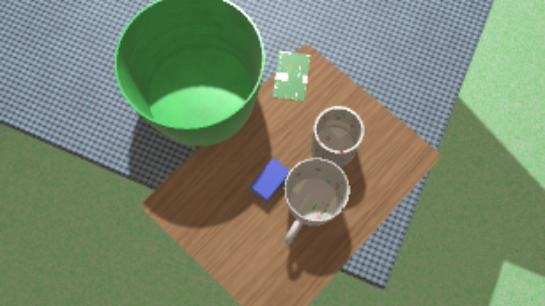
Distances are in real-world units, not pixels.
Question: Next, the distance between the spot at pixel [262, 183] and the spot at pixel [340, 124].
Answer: 16.1 cm.

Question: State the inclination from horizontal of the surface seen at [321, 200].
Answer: 0 deg.

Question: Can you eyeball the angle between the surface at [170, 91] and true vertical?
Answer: 90 deg.

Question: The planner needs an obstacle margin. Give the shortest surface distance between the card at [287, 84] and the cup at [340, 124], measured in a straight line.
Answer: 5.8 cm.

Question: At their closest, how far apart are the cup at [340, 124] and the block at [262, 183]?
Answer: 4.8 cm.

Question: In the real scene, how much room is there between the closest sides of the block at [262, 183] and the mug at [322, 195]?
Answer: 1.3 cm.

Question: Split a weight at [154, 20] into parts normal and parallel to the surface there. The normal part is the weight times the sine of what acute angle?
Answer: 6 deg.

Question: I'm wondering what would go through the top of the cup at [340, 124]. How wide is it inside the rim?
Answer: 6.8 cm.

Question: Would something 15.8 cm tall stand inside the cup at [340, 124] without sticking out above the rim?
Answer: No.

